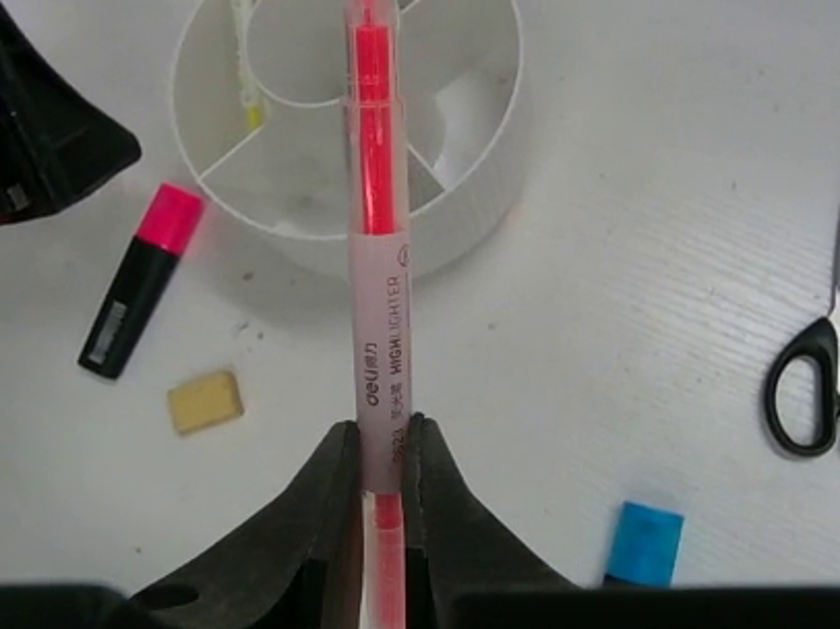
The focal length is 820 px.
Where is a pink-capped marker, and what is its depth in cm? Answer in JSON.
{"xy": [172, 218], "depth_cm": 42.0}
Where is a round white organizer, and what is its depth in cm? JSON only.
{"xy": [278, 176], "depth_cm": 35.9}
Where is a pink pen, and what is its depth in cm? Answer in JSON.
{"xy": [379, 191], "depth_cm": 12.1}
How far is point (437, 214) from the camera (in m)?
0.32
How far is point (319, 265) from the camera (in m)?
0.36
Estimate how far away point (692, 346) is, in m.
0.37
